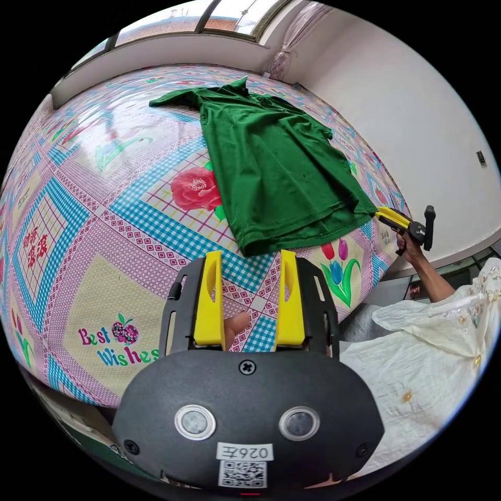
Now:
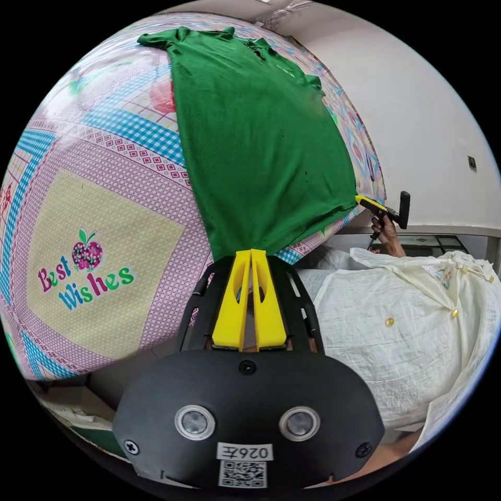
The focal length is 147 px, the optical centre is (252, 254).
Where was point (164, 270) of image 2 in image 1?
hidden
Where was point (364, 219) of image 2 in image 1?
[399, 262]
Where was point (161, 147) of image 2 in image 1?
[185, 249]
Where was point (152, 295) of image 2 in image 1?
hidden
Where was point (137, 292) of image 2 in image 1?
hidden
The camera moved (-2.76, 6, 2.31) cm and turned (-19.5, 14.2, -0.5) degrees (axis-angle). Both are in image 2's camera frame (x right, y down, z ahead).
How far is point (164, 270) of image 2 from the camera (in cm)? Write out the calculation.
In image 1: hidden, so can't triangulate
Depth ≈ 14.9 cm
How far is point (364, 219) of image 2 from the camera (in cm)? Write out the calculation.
In image 1: (399, 262)
Lens distortion: too large to triangulate
Depth ≈ 112.4 cm
